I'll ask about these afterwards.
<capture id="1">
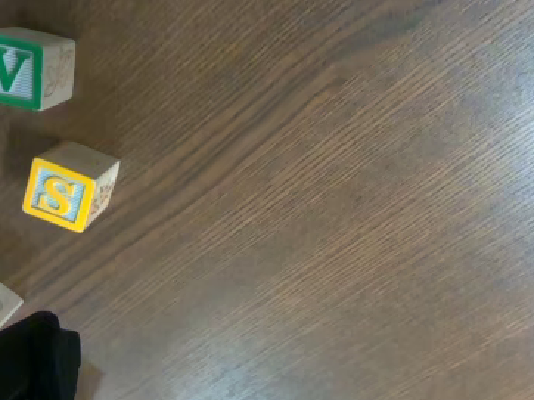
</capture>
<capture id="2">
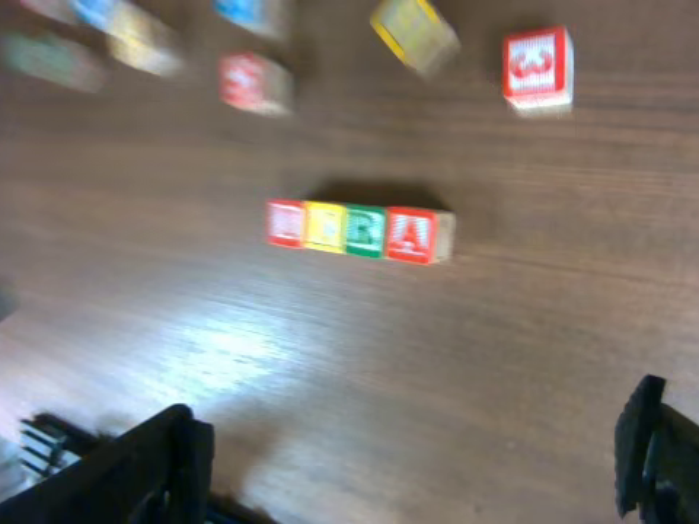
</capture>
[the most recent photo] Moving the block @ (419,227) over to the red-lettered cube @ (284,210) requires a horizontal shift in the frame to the left.
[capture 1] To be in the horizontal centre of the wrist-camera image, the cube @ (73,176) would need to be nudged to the right.
